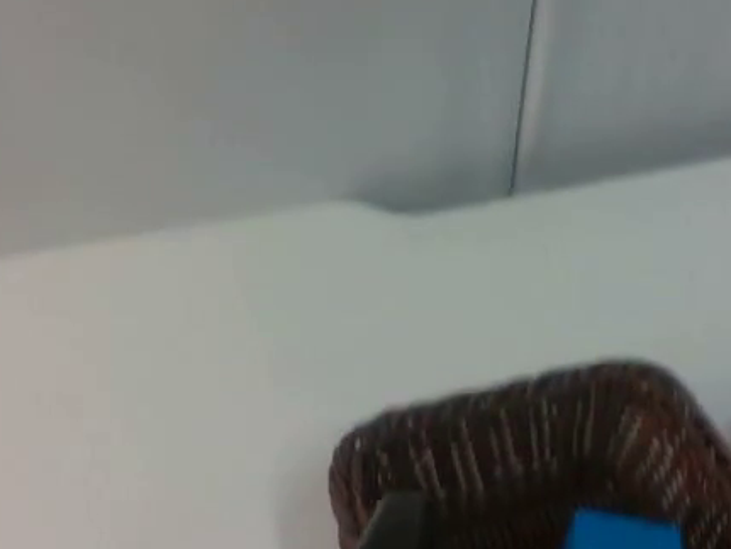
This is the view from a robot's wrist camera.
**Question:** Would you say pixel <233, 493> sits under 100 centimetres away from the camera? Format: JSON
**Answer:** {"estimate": true}

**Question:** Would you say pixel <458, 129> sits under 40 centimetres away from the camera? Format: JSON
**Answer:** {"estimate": false}

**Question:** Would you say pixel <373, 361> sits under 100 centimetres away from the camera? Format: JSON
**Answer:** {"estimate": true}

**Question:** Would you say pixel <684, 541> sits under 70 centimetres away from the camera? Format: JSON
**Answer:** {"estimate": true}

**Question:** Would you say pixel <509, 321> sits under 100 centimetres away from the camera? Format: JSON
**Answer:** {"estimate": true}

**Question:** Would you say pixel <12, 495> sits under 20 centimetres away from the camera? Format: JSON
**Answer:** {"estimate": false}

